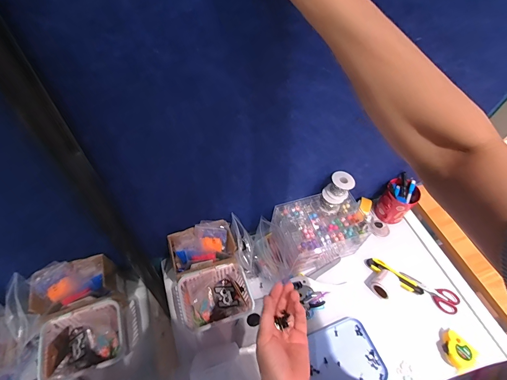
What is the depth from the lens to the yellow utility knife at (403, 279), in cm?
80.1
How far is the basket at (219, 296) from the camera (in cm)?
70.5
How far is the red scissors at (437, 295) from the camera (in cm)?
78.7
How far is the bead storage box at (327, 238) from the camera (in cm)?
80.6
